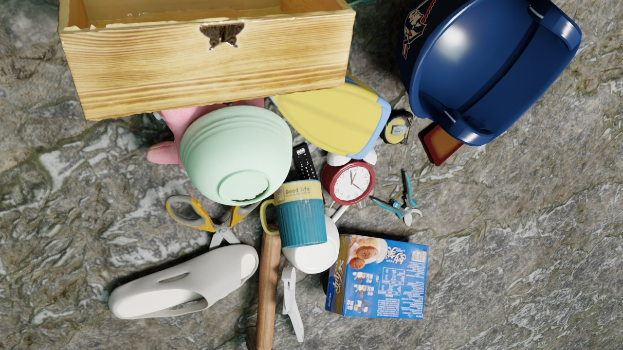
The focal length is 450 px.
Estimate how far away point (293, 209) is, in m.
0.72
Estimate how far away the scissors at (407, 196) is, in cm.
91.3
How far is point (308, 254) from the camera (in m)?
0.81
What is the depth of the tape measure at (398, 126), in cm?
81.1
